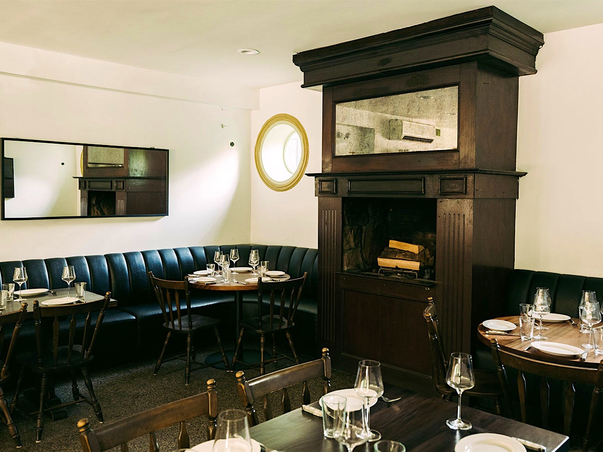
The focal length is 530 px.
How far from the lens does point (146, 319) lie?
4.62 m

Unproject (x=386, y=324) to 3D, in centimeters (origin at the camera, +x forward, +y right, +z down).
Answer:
(417, 66, 77)

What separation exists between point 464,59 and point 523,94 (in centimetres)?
78

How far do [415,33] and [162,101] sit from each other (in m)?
2.87

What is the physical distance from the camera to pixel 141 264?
5.15 metres

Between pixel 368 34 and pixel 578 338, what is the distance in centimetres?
262

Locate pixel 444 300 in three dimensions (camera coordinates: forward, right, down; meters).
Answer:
(3.82, 1.03, 0.54)

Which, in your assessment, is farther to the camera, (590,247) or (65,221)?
(65,221)

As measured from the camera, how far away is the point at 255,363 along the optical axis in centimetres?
453

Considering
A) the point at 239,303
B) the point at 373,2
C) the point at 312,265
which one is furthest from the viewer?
the point at 312,265

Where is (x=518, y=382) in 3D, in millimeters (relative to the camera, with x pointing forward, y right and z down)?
(2177, 889, 644)

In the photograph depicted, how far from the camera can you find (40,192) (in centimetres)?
476

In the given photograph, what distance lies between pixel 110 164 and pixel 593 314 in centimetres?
426

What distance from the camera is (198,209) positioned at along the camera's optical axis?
19.5 feet

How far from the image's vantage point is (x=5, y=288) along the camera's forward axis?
365 centimetres

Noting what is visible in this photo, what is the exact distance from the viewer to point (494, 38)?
139 inches

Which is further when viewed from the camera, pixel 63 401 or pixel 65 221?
pixel 65 221

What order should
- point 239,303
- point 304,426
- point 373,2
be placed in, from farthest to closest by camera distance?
1. point 239,303
2. point 373,2
3. point 304,426

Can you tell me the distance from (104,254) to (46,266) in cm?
61

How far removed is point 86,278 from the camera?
4.77 meters

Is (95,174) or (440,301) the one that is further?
(95,174)

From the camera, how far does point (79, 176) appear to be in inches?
197

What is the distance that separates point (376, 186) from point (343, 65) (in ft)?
3.45
